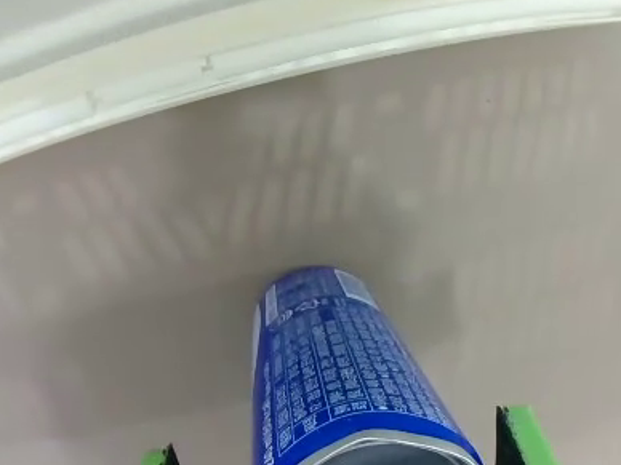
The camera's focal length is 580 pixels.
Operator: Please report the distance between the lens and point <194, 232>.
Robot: Roughly 0.229 m
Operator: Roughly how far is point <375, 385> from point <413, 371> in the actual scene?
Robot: Roughly 0.020 m
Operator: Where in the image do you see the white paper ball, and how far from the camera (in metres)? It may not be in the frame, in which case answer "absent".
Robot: absent
